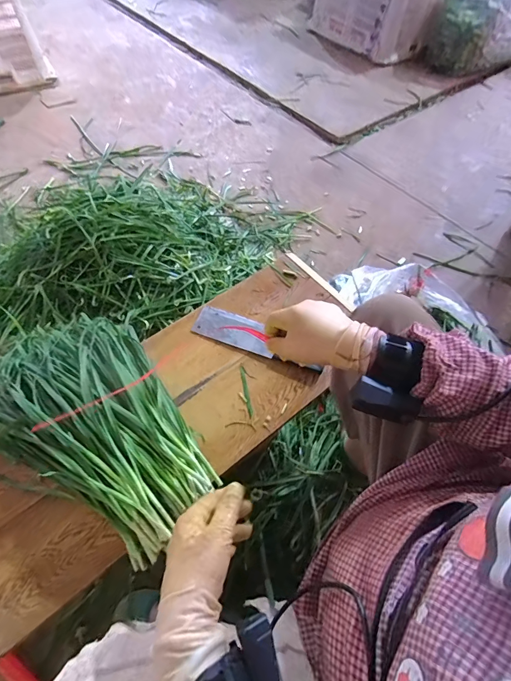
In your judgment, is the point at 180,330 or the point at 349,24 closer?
the point at 180,330

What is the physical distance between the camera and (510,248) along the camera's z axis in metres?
1.301

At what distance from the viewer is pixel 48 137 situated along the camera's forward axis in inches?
59.92

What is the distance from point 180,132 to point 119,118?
0.303m

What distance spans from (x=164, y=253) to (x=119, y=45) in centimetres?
180.0

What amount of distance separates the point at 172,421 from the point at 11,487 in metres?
0.262

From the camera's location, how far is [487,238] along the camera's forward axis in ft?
4.316

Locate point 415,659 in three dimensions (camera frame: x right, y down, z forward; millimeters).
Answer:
(101, 201, 231)

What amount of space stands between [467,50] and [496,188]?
4.062 feet

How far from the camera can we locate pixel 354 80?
2053 mm

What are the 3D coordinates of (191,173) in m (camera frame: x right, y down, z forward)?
(-0.245, -0.641, 1.415)

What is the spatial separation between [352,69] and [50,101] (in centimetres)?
167.1

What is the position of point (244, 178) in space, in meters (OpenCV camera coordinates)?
(-0.041, -0.629, 1.432)

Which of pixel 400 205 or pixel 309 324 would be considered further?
pixel 400 205

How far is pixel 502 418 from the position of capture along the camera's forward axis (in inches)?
14.75

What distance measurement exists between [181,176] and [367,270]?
0.831 meters

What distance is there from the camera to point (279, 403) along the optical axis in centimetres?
66.4

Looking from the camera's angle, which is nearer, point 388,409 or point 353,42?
point 388,409

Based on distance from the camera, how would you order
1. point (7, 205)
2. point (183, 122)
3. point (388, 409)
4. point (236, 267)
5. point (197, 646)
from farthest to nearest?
point (183, 122)
point (7, 205)
point (236, 267)
point (388, 409)
point (197, 646)

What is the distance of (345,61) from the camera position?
87.31 inches

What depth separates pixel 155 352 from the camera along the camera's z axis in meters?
0.701

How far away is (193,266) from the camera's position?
1.040m

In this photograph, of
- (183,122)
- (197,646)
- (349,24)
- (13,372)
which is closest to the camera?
(197,646)
